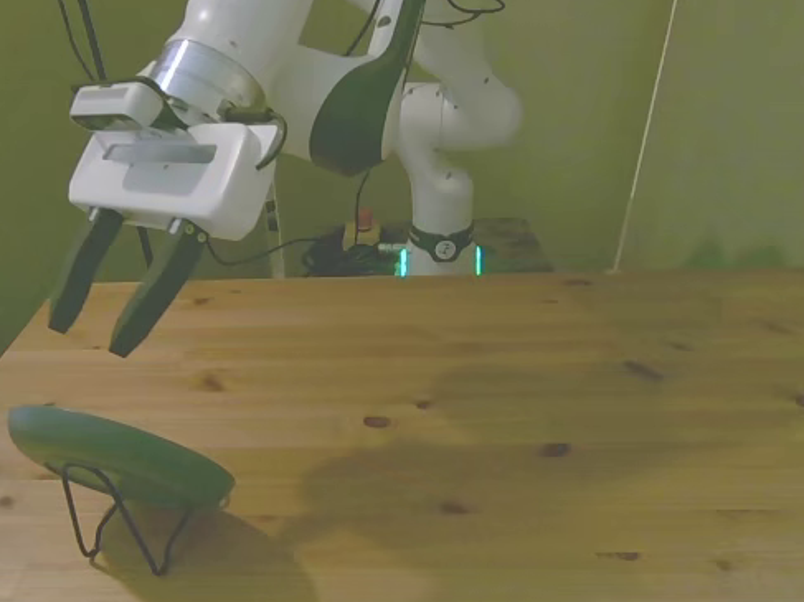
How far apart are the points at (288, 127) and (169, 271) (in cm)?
19.2
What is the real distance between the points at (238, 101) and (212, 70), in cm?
2.8
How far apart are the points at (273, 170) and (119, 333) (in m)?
0.15
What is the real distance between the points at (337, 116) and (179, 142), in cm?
13.8
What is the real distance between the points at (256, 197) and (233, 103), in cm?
8.9
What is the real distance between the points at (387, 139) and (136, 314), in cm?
26.6
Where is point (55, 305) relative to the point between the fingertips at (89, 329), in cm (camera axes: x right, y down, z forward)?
-3.3, -1.7, 1.9
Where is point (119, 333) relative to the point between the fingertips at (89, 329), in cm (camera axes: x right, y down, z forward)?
3.4, 0.3, -3.4
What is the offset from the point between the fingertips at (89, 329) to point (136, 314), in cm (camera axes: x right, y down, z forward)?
4.4, -1.0, -3.1
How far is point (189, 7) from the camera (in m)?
0.48
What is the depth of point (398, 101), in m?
0.56
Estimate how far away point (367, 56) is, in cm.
56.2
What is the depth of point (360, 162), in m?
0.56
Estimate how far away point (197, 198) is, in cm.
42.3
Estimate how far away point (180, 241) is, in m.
0.44
